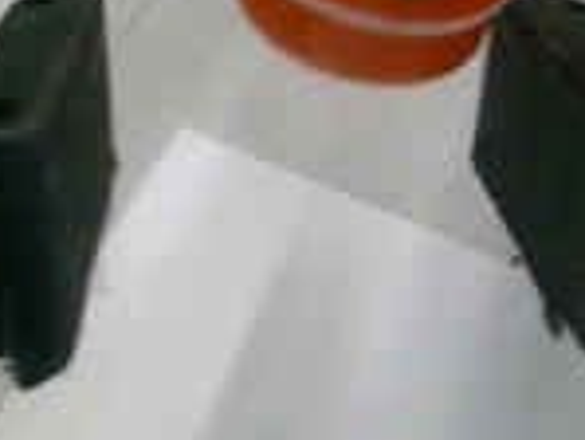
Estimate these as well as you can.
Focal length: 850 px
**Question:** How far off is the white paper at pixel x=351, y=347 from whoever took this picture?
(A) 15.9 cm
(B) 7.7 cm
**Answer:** (A) 15.9 cm

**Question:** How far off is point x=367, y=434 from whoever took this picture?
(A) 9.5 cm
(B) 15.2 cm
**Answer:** (B) 15.2 cm

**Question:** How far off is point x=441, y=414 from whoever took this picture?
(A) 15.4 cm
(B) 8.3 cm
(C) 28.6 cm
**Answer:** (A) 15.4 cm

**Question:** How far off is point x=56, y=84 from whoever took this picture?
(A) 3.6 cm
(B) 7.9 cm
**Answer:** (B) 7.9 cm

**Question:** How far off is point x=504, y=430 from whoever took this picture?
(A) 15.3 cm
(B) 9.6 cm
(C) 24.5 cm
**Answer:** (A) 15.3 cm

